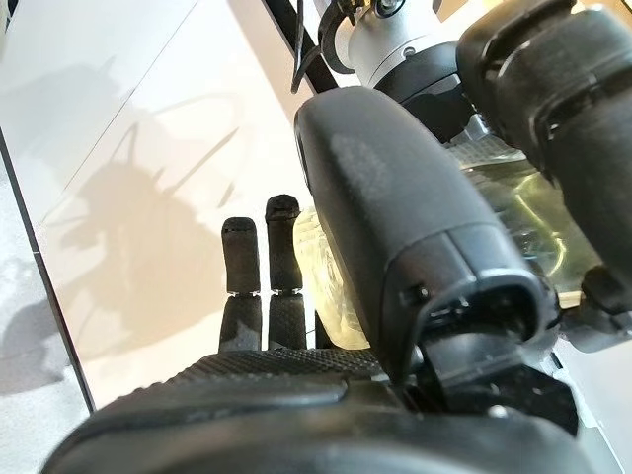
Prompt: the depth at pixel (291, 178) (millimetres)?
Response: I'd estimate 336 mm.

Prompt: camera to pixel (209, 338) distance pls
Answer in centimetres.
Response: About 45.2 cm from the camera.

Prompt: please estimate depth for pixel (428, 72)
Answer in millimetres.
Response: 140 mm or so.

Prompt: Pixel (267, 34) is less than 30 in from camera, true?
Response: Yes

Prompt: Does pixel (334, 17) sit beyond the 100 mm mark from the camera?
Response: Yes

